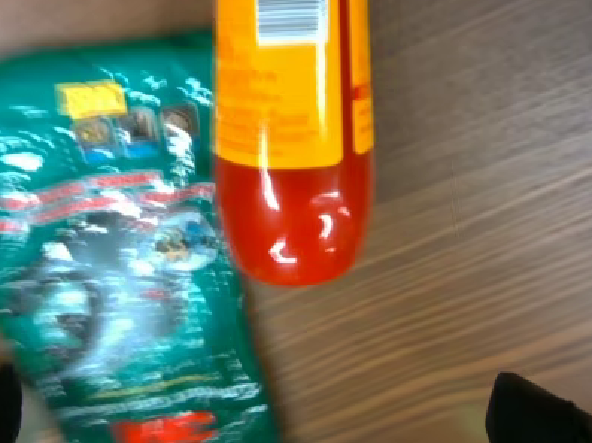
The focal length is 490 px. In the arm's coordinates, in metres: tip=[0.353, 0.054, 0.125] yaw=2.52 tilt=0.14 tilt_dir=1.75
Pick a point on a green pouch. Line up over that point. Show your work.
Green pouch: pixel (52, 142)
Where the gripper would land: (225, 141)
Offset right in the image ≈ -0.070 m
Offset up in the image ≈ 0.007 m
Image right, in the arm's axes = (cos(yaw), sin(yaw)) = (cos(2.52), sin(2.52)) = (-0.813, 0.582)
Image up, in the arm's axes = (-sin(yaw), cos(yaw)) = (-0.582, -0.813)
Move = offset right × image right + offset up × image up = -0.070 × (-0.813, 0.582) + 0.007 × (-0.582, -0.813) = (0.053, -0.046) m
Goal = tip + move = (0.353, 0.054) + (0.053, -0.046) = (0.406, 0.008) m
Length of the move = √(0.053² + (-0.046)²) = 0.070 m
Already lined up (within 0.02 m)? 0.070 ≥ 0.02, so no
